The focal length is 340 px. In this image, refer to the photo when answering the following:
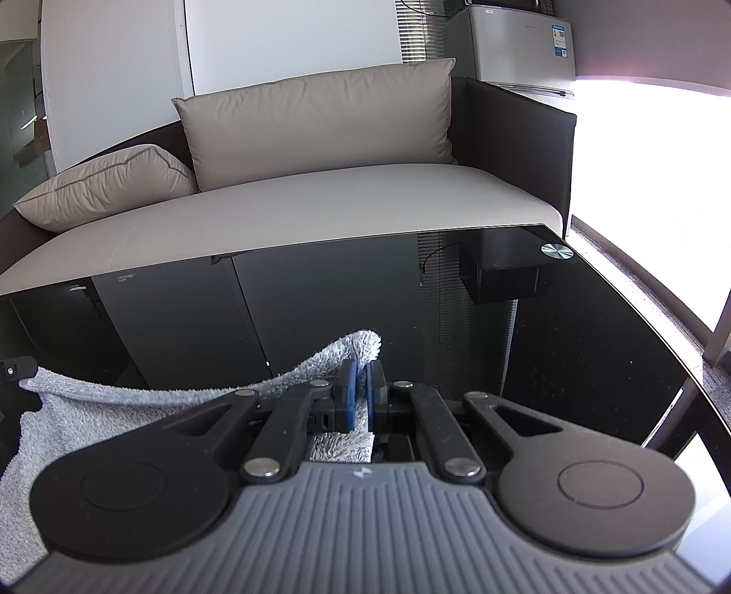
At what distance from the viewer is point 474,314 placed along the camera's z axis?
271 millimetres

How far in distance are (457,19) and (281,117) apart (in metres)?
0.919

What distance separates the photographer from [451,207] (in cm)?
68.9

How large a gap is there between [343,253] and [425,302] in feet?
0.443

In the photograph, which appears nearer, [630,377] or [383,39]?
[630,377]

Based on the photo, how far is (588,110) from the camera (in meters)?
1.085

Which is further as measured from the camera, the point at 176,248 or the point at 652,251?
the point at 652,251

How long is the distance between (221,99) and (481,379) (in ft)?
4.158

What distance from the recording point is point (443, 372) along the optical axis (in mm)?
220

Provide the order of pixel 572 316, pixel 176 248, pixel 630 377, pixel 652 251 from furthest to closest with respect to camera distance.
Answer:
pixel 652 251 → pixel 176 248 → pixel 572 316 → pixel 630 377

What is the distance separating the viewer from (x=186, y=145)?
120.5 centimetres

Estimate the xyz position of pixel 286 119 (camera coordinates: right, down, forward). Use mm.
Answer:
(-267, -598, 1044)

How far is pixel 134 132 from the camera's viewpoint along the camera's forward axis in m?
1.273

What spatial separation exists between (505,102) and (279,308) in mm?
875

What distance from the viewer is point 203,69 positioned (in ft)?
3.927

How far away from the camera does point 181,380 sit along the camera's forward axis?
0.235 metres

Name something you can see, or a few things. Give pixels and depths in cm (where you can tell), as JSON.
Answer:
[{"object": "silver fridge", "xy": [516, 46], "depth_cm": 102.9}, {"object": "towel", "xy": [105, 411]}]

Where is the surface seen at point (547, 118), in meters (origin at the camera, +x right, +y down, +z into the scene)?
(0.411, -0.392, 0.610)
